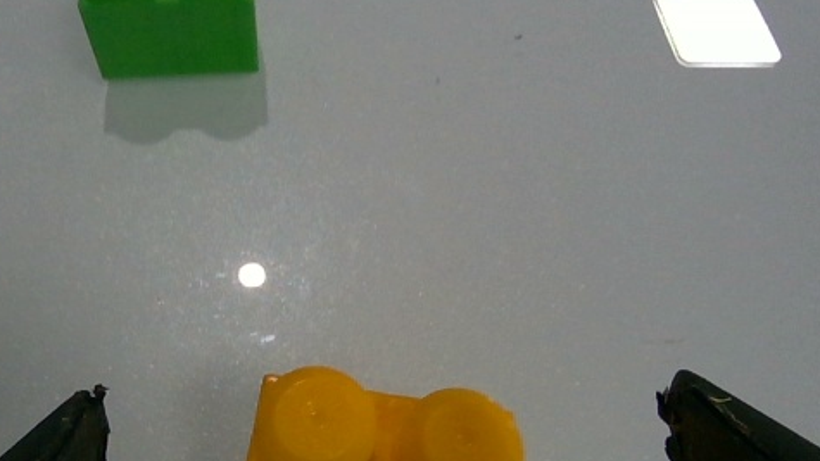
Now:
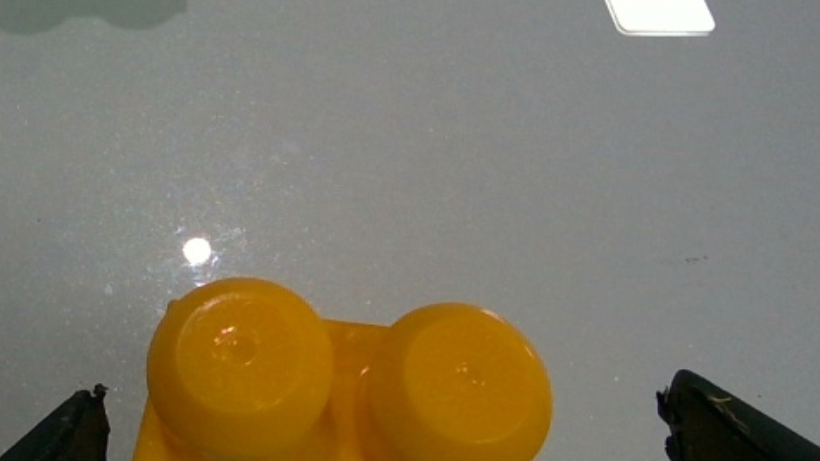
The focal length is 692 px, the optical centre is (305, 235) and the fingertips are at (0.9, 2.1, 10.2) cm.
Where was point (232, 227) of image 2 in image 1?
[305, 300]
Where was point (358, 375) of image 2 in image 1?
[394, 434]
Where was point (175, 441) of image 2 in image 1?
out of view
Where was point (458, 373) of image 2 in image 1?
[458, 439]
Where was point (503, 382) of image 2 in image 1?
[489, 445]
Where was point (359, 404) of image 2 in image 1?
[394, 455]
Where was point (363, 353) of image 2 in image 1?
[399, 417]
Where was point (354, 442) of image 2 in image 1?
out of view
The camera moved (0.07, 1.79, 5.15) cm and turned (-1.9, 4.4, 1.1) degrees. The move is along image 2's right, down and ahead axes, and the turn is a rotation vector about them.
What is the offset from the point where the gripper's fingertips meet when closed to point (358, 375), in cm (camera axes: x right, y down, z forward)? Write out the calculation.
Match in image 1: (394, 434)
Lens distortion: small
Without the rotation = (394, 434) rotated by (1.9, -4.4, -1.1) degrees = (343, 407)
Parallax in y = 407 - 375 = 32 px
Pixels from centre = 407 - 235 = 172 px
Depth = (focal length * move down - pixels from centre * move ahead) / parallax = (692 * 1.79 - 172 * 5.15) / 32 = (1238.68 - 885.8) / 32 = 352.88 / 32 = 11.0 cm
Right of the camera = (x - centre x) * depth / focal length = (358 - 305) * 11.0 / 692 = 0.8 cm
Down from the camera = (y - centre y) * depth / focal length = (375 - 235) * 11.0 / 692 = 2.2 cm
From the fingertips = (right, down, depth) - fingertips = (0.8, 2.2, 11.0) - (0.9, 2.1, 10.2) = (-0.1, 0.1, 0.8) cm
Would closing now pinch that exact spot? maybe
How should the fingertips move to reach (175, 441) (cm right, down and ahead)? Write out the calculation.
Match in image 1: out of view, so can't triangulate
Depth ≈ 10.5 cm
Right of the camera = (x - centre x) * depth / focal length = (175 - 305) * 10.5 / 692 = -2.0 cm
Down from the camera = (y - centre y) * depth / focal length = (441 - 235) * 10.5 / 692 = 3.1 cm
From the fingertips = (right, down, depth) - fingertips = (-2.0, 3.1, 10.5) - (0.9, 2.1, 10.2) = (-2.9, 1.0, 0.3) cm
Would closing now pinch that exact spot? maybe
